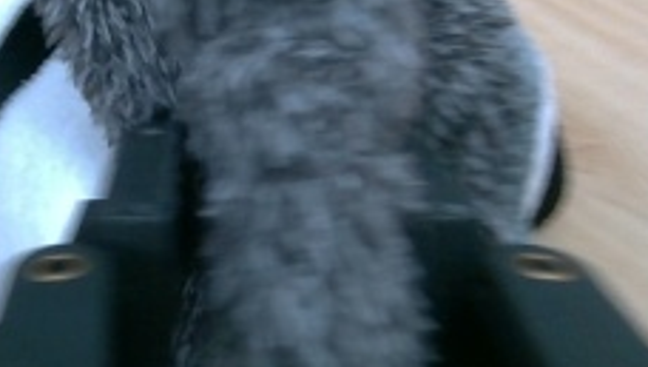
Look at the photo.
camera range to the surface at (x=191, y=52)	93 mm
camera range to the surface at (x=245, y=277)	78 mm
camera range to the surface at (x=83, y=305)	62 mm
